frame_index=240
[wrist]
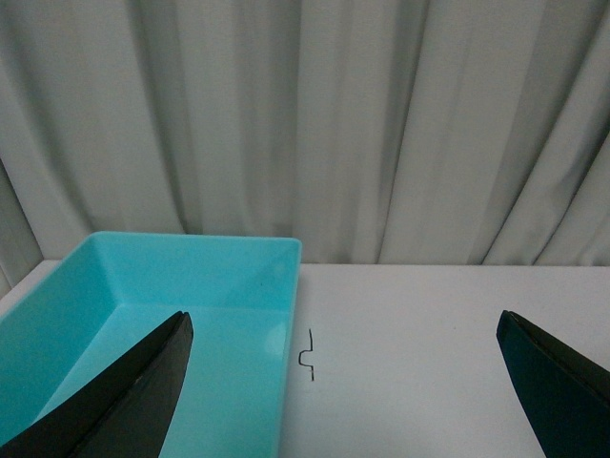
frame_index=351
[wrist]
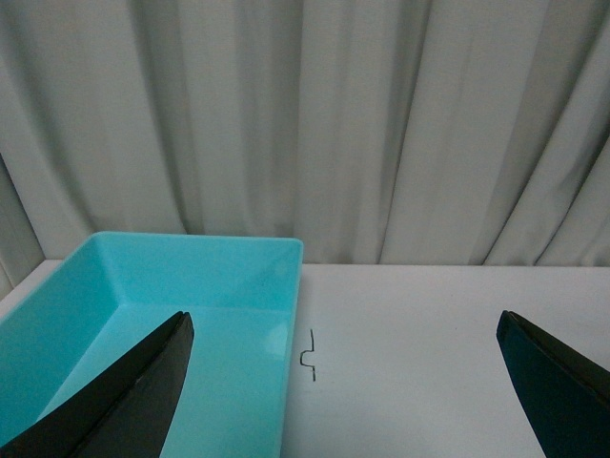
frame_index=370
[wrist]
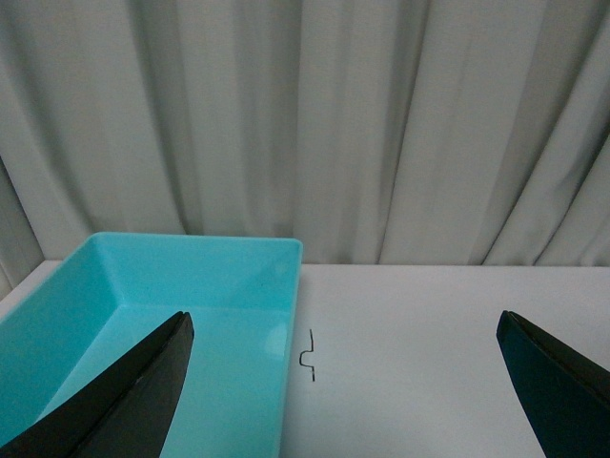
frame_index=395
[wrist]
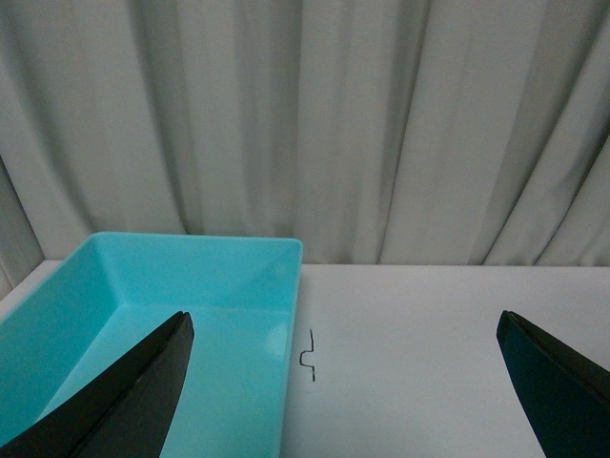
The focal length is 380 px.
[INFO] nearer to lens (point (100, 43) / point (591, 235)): Point (100, 43)
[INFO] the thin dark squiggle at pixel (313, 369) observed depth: 40 cm
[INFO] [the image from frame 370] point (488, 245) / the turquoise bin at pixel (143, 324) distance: 48 cm
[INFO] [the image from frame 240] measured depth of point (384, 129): 44 cm
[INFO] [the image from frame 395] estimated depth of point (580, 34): 40 cm
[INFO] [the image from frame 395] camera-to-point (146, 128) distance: 43 cm
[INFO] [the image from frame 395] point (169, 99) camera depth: 43 cm
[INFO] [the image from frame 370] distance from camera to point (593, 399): 7 cm
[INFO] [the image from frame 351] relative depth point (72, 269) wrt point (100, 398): 33 cm
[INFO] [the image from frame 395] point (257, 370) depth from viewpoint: 39 cm
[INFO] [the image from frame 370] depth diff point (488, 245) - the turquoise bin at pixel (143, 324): 10 cm
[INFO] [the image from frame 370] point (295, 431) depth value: 34 cm
